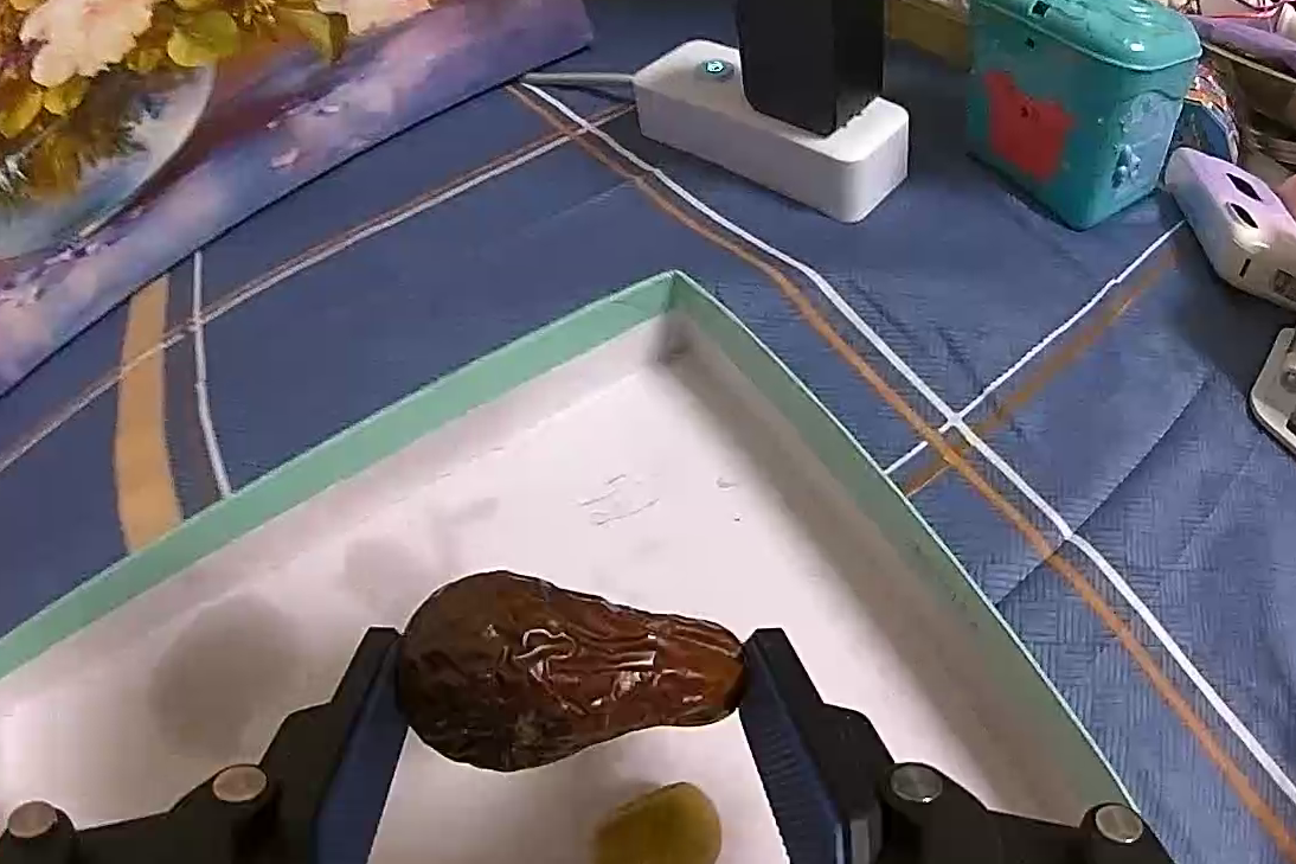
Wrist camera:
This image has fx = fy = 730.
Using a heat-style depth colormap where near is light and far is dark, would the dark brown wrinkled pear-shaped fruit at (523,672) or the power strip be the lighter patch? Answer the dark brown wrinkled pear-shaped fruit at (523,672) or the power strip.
The dark brown wrinkled pear-shaped fruit

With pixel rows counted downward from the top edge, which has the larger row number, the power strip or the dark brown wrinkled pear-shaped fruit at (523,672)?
The dark brown wrinkled pear-shaped fruit

